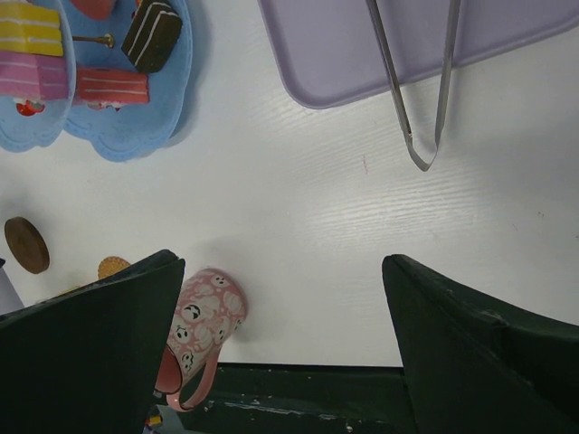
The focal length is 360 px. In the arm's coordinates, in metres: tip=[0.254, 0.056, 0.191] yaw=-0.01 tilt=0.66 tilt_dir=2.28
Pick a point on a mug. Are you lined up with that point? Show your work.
Mug: pixel (212, 305)
Going straight down, the gripper lands at: (382, 163)
Error right in the image ≈ -0.155 m
Error up in the image ≈ -0.165 m
Image right, in the arm's axes = (cos(yaw), sin(yaw)) = (cos(-0.01), sin(-0.01)) = (1.000, -0.010)
Image up, in the arm's axes = (-sin(yaw), cos(yaw)) = (0.010, 1.000)
Move = error right · image right + error up · image up = -0.155 · (1.000, -0.010) + (-0.165) · (0.010, 1.000) = (-0.157, -0.163) m
Target = tip + move = (0.254, 0.056) + (-0.157, -0.163) = (0.097, -0.107) m
Length of the move = √((-0.157)² + (-0.163)²) = 0.226 m
Lined up (within 0.02 m)? 0.226 ≥ 0.02, so no
